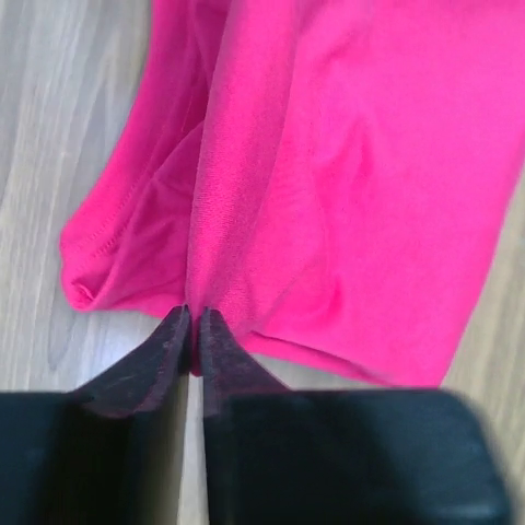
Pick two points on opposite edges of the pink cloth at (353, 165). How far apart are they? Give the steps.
Actual span ≈ 21.5 cm
Edge pixels: (131, 111), (506, 203)
Apparent span = √((506 − 131)² + (203 − 111)²) = 386 px
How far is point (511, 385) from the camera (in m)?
0.267
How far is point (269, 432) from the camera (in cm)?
3.2
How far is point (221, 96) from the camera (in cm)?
15.8
